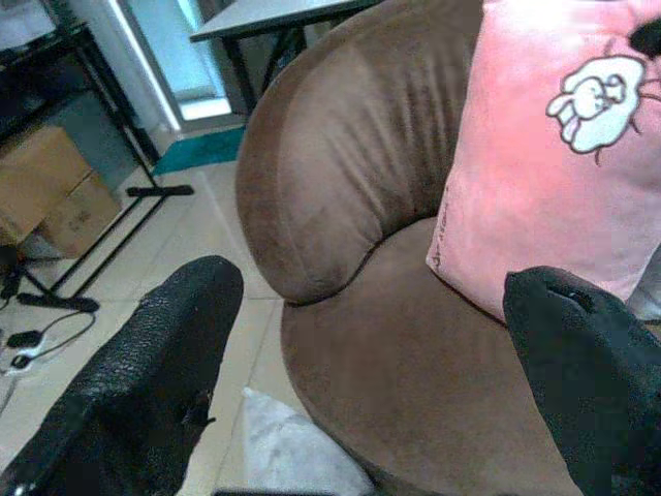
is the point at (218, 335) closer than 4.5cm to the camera No
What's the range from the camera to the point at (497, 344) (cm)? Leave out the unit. 55.8
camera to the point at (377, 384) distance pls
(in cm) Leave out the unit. 57.4
